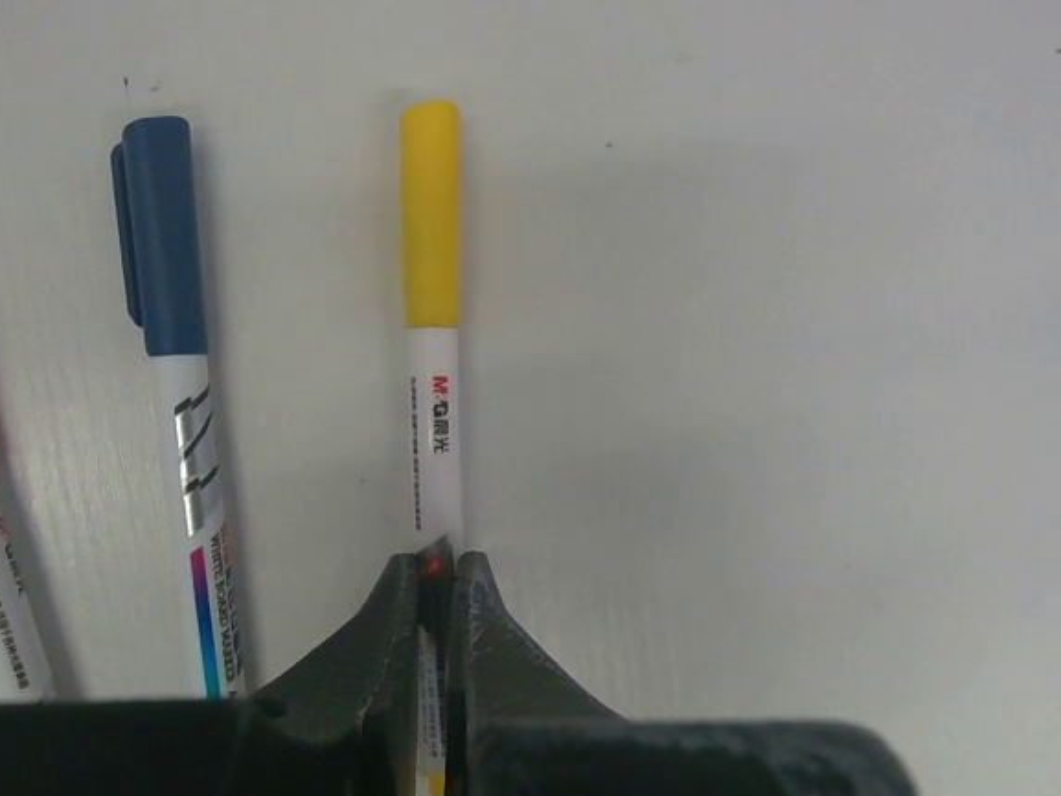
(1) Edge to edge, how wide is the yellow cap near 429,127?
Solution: 1 cm
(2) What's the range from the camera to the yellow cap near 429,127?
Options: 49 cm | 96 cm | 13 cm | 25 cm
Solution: 13 cm
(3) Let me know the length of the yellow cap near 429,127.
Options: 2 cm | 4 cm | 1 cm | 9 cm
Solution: 4 cm
